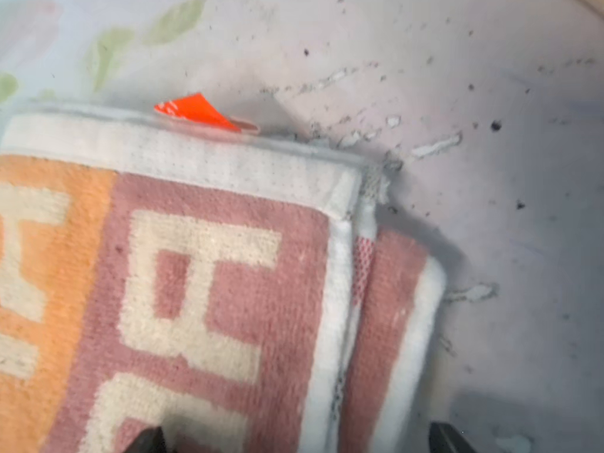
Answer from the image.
In the wrist camera image, what side-to-side and up-down translation aligns the tool tip with the folded towel at column 204, row 291 (centimetres)? Return JSON. Count right and down as positive. -> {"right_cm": -2.1, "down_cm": -2.7}
tcp to the folded towel at column 204, row 291 along the approach axis, how far
Answer in centimetres. Return JSON. -> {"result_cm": 1.9}
